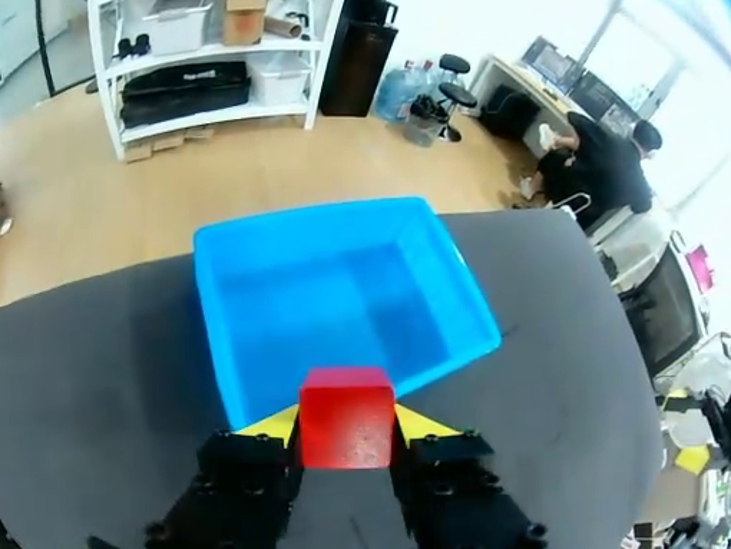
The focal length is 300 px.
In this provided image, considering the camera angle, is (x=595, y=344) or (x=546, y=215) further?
(x=546, y=215)

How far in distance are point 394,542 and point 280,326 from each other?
23.0 cm

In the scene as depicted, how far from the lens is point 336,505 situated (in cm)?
19.7

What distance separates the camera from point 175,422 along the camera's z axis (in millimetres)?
193

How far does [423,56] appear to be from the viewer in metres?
1.714

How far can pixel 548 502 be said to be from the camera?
0.783 feet

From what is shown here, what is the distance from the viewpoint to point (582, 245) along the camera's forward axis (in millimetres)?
537

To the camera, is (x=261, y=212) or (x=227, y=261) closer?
(x=227, y=261)

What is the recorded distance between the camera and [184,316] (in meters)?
0.243

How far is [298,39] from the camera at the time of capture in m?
1.106

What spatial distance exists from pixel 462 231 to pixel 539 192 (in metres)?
1.934

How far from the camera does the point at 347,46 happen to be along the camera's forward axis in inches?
52.45

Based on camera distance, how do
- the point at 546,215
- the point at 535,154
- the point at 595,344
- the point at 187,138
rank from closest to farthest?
the point at 595,344
the point at 546,215
the point at 187,138
the point at 535,154

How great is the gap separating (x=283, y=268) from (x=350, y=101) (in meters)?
1.780

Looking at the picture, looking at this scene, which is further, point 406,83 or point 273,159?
point 406,83

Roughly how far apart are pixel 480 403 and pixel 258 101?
5.617 ft

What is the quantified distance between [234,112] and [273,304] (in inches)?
59.06

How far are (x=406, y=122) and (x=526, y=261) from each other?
5.631 feet

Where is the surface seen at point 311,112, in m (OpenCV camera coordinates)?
(-0.292, -0.933, 1.533)

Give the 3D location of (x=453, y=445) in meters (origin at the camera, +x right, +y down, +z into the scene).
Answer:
(0.028, 0.051, 0.078)

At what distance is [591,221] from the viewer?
1495mm

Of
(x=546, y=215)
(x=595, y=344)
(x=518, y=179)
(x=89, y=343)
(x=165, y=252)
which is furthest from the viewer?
(x=518, y=179)

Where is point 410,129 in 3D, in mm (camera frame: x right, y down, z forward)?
(304, -949, 1804)
